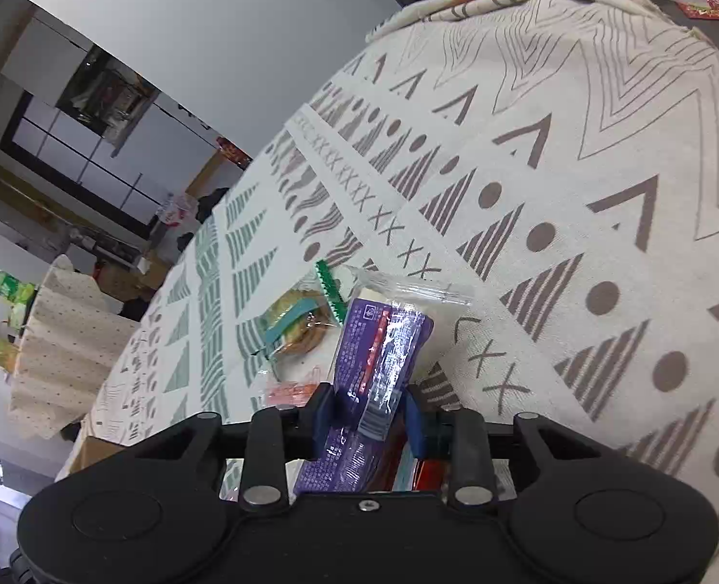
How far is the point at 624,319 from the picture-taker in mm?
121

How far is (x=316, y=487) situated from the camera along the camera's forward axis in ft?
0.411

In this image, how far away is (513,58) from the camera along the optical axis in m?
0.210

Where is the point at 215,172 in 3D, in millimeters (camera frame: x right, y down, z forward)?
(-1049, -879, 2380)

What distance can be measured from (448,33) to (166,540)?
1.276 ft

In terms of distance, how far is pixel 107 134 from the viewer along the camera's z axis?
82.59 inches

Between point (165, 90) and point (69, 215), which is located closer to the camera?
point (165, 90)

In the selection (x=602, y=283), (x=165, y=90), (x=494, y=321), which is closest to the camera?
(x=602, y=283)

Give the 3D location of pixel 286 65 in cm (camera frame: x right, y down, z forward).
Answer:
(-28.6, -87.8, 117.8)

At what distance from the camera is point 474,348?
0.167m

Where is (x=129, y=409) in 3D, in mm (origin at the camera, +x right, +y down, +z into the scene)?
(-397, 197, 503)

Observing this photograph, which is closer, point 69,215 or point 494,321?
point 494,321

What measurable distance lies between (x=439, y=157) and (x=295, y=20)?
128.2cm

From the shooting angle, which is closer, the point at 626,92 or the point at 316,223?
the point at 626,92

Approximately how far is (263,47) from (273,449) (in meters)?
1.444

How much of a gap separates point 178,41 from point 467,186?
4.413 ft

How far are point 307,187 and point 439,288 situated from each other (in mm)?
206

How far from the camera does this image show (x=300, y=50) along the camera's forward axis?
3.785 ft

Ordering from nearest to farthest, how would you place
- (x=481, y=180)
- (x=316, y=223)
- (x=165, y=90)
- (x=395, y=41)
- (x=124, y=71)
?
(x=481, y=180) < (x=316, y=223) < (x=395, y=41) < (x=165, y=90) < (x=124, y=71)

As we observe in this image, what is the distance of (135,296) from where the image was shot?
5.984ft

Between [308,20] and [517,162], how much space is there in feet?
4.394

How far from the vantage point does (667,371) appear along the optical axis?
99mm

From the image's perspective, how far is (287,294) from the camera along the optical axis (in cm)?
26.3
